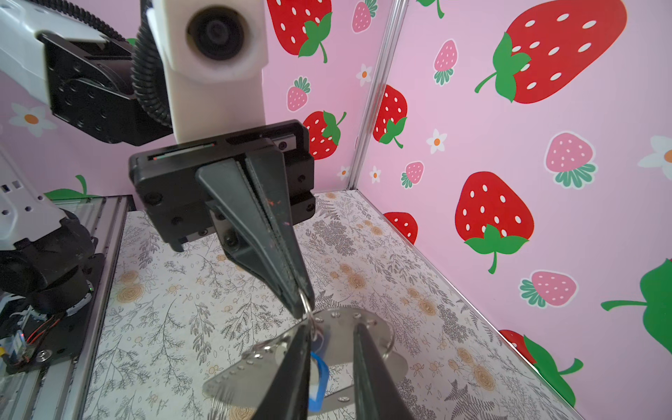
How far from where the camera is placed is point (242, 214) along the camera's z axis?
112mm

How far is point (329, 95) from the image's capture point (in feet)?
2.503

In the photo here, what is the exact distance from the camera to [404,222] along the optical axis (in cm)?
78.9

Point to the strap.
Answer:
[323, 382]

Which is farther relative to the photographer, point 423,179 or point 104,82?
point 423,179

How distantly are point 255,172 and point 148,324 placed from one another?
1.443 ft

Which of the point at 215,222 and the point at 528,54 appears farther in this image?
the point at 528,54

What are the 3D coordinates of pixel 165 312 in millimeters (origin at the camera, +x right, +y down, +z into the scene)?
(-300, 180, 421)

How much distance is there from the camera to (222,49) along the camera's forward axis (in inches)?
3.53

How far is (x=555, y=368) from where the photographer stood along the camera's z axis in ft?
1.551

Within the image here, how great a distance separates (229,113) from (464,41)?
670 mm

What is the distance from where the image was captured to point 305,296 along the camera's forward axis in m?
0.102

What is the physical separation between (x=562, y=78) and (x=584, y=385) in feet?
1.763

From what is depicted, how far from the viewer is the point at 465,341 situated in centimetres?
50.1

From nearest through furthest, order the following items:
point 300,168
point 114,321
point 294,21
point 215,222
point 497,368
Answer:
point 215,222 < point 300,168 < point 114,321 < point 497,368 < point 294,21

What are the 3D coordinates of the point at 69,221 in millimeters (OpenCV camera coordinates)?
(-387, 24, 346)

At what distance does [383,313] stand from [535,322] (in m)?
0.319

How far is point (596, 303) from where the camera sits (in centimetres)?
41.9
